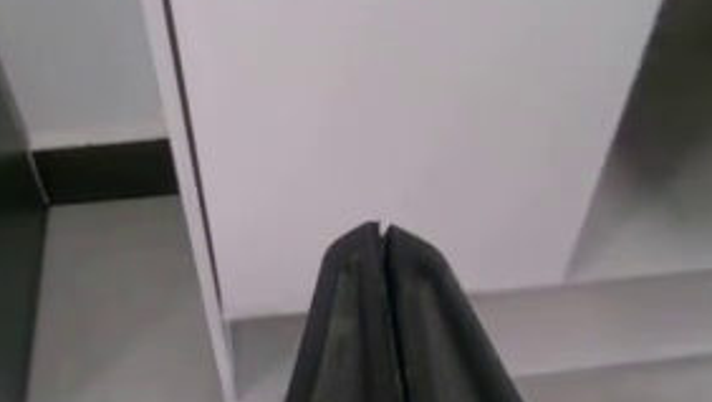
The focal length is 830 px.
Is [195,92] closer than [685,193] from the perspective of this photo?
Yes

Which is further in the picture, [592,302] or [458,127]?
[592,302]

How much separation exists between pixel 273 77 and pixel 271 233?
113mm

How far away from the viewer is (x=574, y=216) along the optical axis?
51.7 centimetres

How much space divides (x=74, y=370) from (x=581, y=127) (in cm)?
44.9

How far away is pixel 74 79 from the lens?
707mm

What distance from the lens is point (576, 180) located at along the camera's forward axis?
0.494m

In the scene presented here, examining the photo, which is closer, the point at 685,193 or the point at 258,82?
the point at 258,82

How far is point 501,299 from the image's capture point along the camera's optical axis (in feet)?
2.246

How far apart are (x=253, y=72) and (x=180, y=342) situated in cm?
35.1

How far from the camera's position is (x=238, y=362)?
64.0cm

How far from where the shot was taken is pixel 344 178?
46.7 cm

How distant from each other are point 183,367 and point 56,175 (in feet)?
0.772

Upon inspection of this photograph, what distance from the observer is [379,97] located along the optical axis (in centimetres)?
43.0

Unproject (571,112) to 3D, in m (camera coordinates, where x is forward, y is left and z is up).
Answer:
(0.457, -0.116, 0.046)

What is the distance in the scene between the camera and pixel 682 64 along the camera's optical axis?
729mm

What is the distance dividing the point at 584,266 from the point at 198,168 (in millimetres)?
288

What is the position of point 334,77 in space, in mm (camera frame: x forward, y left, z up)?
(416, 11, 60)

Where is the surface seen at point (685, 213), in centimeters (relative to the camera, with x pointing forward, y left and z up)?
(61.5, -24.2, -1.1)

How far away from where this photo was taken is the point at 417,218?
0.498 metres

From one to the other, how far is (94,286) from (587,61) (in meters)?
0.483
